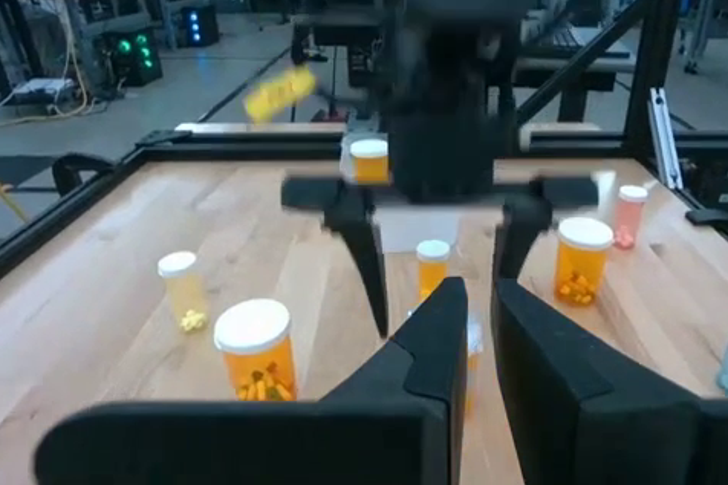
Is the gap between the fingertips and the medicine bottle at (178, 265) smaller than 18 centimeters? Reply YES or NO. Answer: NO
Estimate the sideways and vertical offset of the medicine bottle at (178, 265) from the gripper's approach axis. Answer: left 20.2 centimeters, then down 10.4 centimeters
